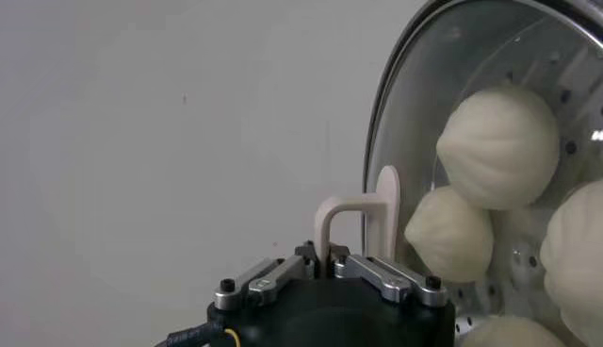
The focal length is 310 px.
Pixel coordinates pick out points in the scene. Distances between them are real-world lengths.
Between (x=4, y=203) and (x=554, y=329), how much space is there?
2.297 ft

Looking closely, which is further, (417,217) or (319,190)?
(319,190)

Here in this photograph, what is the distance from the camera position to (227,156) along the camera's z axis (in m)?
0.475

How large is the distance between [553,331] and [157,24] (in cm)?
55.8

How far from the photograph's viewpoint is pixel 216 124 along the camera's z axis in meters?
0.471

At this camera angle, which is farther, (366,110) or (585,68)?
(366,110)

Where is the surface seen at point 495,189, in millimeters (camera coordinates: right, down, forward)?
(112, 7, 180)

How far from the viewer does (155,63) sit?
18.35 inches

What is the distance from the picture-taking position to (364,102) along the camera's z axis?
0.472 m

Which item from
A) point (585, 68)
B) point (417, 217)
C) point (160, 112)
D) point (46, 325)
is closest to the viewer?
point (585, 68)

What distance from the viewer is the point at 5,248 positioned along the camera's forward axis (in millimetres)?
497

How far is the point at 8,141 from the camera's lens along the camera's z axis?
0.482 m

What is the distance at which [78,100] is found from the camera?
1.556 feet

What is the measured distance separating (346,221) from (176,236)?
0.270m

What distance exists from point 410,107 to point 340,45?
24.1 cm

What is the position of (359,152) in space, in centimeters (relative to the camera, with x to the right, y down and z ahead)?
(8.5, -3.7, 48.2)

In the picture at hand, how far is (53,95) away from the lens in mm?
475
